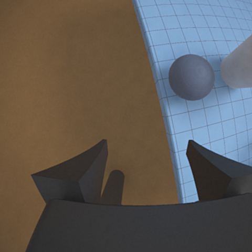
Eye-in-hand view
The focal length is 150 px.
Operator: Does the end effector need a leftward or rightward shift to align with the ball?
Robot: right
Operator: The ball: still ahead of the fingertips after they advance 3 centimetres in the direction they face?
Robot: yes
